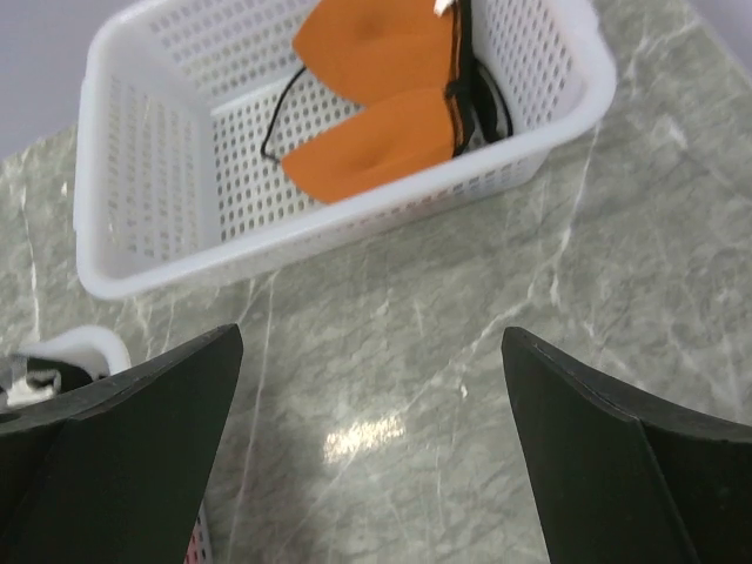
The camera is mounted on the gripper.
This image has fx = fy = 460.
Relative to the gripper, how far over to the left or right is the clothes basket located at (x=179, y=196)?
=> left: 0.17 m
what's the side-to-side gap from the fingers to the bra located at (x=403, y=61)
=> right: 0.02 m
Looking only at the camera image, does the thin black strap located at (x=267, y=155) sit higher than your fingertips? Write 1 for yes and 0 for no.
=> 1
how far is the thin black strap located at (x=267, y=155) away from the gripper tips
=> 0.32 m
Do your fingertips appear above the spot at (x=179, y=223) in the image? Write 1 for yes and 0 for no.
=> 0
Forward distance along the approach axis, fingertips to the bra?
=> 0.29 m
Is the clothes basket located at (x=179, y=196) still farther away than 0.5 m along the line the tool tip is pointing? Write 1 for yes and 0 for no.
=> 0
